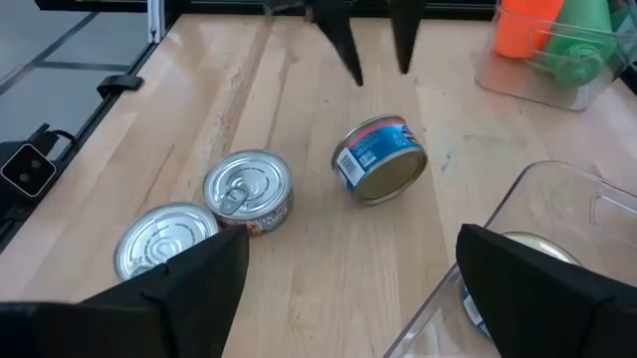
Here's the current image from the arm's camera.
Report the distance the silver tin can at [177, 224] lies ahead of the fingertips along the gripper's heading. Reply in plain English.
The gripper's remaining advance to be level with the silver tin can at [177, 224] is 153 millimeters.

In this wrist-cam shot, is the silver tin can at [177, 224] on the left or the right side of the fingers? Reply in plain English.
With the gripper as reference, the silver tin can at [177, 224] sits to the left.

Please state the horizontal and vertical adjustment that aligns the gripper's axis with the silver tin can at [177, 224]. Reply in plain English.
In the gripper's own frame, pointing the fingers straight at the silver tin can at [177, 224] calls for a shift of 135 millimeters to the left and 77 millimeters down.

